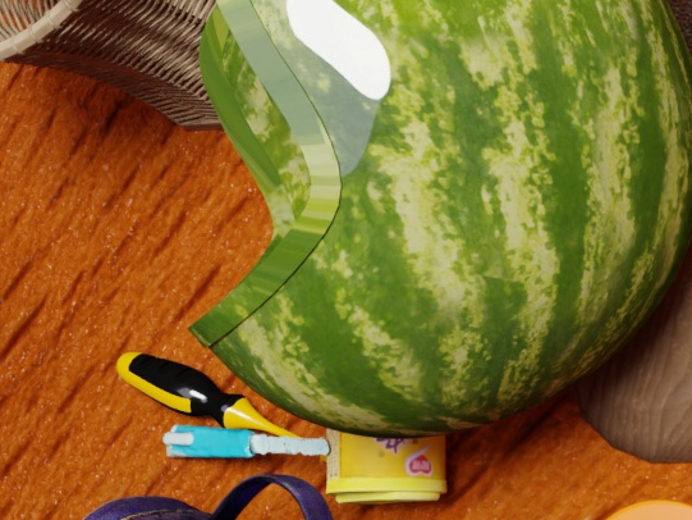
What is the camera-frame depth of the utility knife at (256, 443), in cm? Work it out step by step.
Edges: (163, 440), (328, 444)
Physical size parallel to the image plane ~ 9.9 cm
Apparent size = sqrt((328 - 163)**2 + (444 - 440)**2) = 165 px
Focal length ~ 1170 px
Depth = focal length * physical size / apparent size = 1170 * 9.9 / 165 = 70.2 cm
